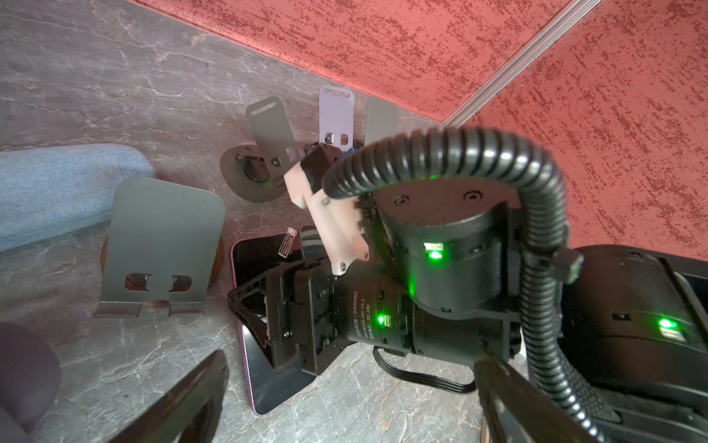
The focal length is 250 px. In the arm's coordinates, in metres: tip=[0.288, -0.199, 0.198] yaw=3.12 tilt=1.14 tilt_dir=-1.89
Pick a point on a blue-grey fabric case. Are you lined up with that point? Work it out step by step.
Blue-grey fabric case: pixel (57, 192)
Going straight down, the gripper lands at: (239, 384)
Error right in the picture ≈ -0.167 m
Error up in the picture ≈ 0.115 m
Picture right, in the arm's axes = (cos(yaw), sin(yaw)) = (cos(3.12), sin(3.12)) = (-1.000, 0.022)
Picture up, in the arm's axes = (-sin(yaw), cos(yaw)) = (-0.022, -1.000)
Move = error right × picture right + error up × picture up = -0.167 × (-1.000, 0.022) + 0.115 × (-0.022, -1.000) = (0.164, -0.119) m
Target = tip + move = (0.288, -0.199) + (0.164, -0.119) = (0.452, -0.318) m
Length of the move = √(0.164² + (-0.119)²) = 0.203 m
Lined up (within 0.02 m)? 0.203 ≥ 0.02, so no
